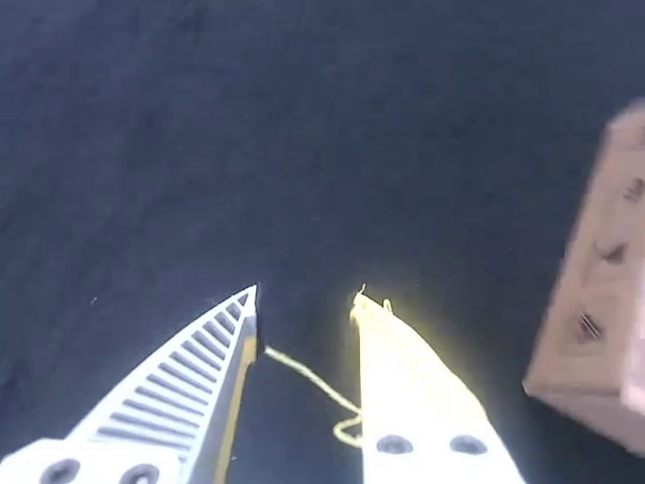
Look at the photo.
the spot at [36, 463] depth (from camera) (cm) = 7
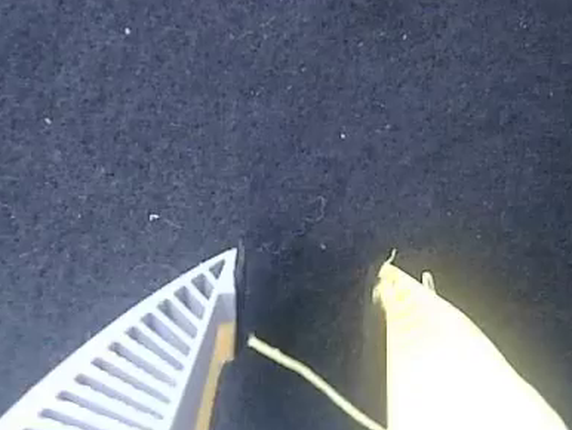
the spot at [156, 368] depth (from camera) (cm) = 10
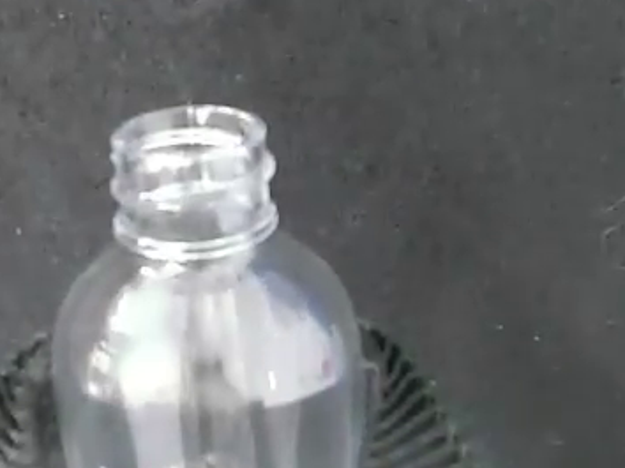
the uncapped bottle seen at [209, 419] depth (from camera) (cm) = 10
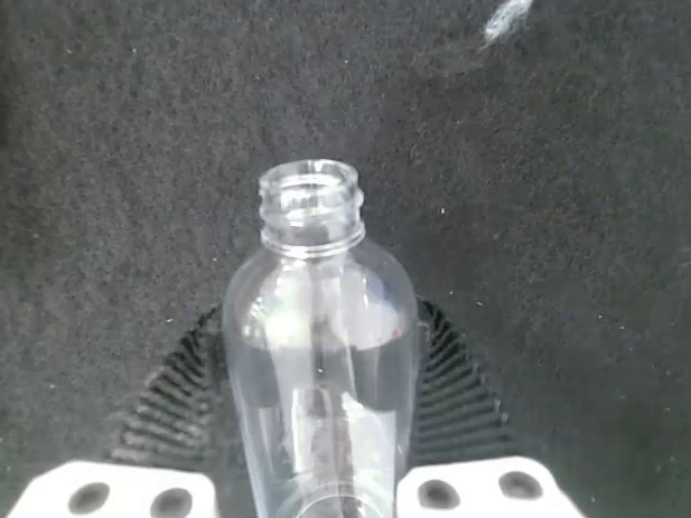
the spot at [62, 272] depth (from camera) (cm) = 15
